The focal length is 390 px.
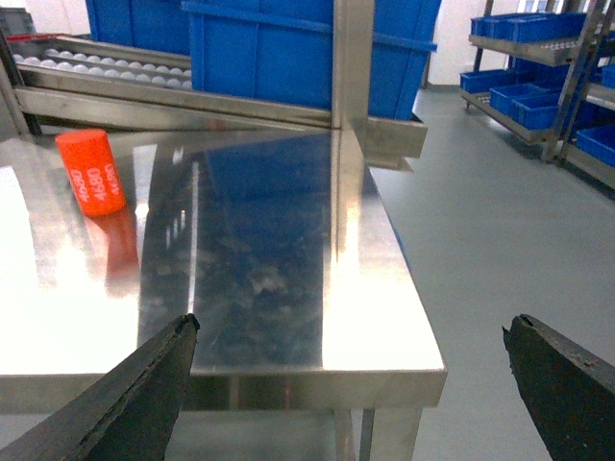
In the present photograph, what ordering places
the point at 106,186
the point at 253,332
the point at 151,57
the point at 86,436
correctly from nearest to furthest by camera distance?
1. the point at 86,436
2. the point at 253,332
3. the point at 106,186
4. the point at 151,57

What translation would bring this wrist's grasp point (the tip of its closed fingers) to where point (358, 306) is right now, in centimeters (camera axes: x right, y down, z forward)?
(2.5, 2.8, 18.9)

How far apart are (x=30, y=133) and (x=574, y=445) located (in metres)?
0.906

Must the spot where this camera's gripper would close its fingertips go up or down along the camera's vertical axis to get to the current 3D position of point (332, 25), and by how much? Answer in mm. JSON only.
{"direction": "up", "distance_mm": 382}

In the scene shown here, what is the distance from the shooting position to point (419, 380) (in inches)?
9.68

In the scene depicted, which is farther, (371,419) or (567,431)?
(371,419)

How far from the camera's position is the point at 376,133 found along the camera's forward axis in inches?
30.82

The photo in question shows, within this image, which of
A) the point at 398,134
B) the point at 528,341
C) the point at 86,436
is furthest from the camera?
the point at 398,134

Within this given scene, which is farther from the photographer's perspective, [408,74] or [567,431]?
[408,74]

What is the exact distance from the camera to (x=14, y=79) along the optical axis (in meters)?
0.693

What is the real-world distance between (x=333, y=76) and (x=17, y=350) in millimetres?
605

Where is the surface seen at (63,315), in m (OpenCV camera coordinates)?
(-0.184, 0.056, 0.282)

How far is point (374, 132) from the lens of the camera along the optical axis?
30.78 inches

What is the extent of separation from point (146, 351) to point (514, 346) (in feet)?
0.293

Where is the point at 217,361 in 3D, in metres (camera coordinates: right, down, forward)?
(-0.061, 0.077, 0.243)

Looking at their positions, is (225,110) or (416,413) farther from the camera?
(225,110)

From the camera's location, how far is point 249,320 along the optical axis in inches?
10.88

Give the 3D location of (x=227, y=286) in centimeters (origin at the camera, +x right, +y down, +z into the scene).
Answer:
(-7.0, 3.8, 31.2)

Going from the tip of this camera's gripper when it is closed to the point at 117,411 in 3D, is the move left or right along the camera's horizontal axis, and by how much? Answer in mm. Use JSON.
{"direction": "left", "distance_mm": 45}

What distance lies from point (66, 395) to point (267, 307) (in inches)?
5.48

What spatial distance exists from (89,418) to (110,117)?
2.564 ft

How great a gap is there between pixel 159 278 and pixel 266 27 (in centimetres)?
58.6

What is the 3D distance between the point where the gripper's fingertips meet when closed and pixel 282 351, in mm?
161

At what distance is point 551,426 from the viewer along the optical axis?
0.283 feet

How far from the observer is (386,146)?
79.5 centimetres

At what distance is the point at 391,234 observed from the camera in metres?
0.389

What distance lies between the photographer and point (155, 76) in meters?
0.971
